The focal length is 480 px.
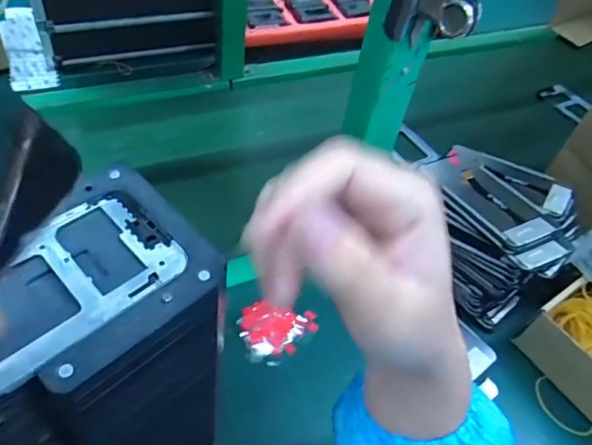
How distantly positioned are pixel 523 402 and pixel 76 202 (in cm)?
48.2

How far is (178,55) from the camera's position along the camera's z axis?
32.83 inches

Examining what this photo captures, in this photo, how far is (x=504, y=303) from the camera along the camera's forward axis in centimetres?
56.3

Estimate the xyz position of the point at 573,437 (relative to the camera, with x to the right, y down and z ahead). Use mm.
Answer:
(280, 216, 504)

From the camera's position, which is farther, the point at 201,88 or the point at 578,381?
the point at 201,88

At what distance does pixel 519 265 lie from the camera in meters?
0.504

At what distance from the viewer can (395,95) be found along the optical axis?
429 mm

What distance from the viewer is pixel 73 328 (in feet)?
0.758

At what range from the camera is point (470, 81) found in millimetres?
1243

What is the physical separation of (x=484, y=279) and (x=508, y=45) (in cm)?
86.3

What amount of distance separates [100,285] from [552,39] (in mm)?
1177

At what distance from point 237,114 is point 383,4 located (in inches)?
18.04

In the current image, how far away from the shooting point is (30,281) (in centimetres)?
24.8

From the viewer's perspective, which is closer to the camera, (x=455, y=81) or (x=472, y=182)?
(x=472, y=182)

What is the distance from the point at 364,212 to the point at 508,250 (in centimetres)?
37.6

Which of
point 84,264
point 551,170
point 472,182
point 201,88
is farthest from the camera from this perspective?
point 201,88

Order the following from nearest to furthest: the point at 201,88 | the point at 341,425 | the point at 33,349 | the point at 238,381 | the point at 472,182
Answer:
the point at 33,349 < the point at 341,425 < the point at 238,381 < the point at 472,182 < the point at 201,88

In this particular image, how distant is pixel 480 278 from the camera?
550 mm

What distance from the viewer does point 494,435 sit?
289 millimetres

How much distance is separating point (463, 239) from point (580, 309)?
13.7 centimetres

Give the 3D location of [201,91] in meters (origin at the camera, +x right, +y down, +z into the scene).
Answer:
(-0.160, -0.222, 0.807)

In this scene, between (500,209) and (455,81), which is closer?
(500,209)

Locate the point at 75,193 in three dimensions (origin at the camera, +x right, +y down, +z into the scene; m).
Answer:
(-0.130, -0.017, 0.282)
